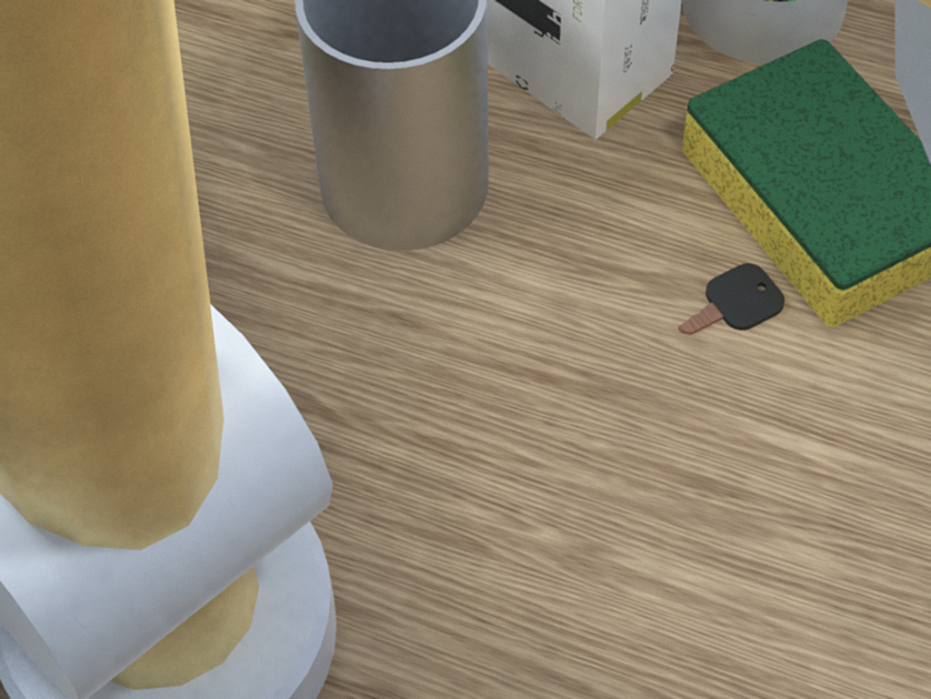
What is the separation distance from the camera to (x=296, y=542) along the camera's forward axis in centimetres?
63.7

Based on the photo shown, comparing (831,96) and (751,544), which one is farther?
(831,96)

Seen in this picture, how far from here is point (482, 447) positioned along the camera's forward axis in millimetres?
697

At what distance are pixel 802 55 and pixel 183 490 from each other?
38.4 cm

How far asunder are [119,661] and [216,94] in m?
0.34

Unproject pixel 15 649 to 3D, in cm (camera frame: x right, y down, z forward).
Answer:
(-15.7, 10.5, 61.6)

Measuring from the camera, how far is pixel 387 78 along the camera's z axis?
2.166 ft

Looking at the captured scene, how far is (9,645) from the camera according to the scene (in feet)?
2.02

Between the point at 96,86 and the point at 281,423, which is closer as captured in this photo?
the point at 96,86

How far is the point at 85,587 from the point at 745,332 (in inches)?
12.62

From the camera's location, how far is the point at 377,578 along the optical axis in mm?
667

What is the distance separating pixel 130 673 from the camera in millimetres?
595

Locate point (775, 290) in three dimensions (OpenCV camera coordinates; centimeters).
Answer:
(12.9, -2.4, 73.3)

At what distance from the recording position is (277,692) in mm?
606

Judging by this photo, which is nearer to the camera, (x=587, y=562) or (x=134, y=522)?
(x=134, y=522)

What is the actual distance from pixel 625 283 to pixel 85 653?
0.31 meters

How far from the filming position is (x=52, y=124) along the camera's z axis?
33.1 centimetres
